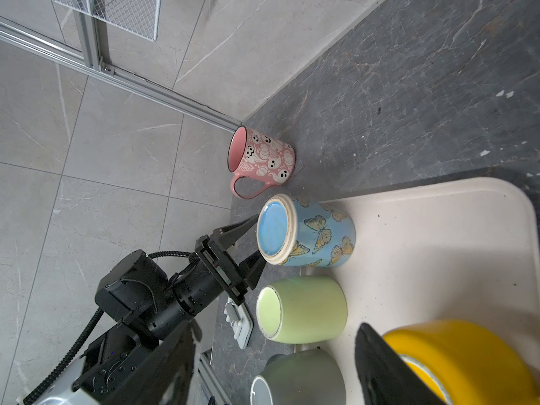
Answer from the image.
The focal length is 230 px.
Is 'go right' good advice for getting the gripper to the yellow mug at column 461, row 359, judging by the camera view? Yes.
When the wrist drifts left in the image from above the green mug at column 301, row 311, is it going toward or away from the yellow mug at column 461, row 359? Away from.
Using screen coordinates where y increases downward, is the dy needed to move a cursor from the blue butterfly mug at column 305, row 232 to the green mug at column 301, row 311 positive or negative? Positive.
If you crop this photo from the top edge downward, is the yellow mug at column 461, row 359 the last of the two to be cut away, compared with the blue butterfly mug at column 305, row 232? Yes.
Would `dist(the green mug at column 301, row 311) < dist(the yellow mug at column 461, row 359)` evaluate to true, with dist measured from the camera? No.
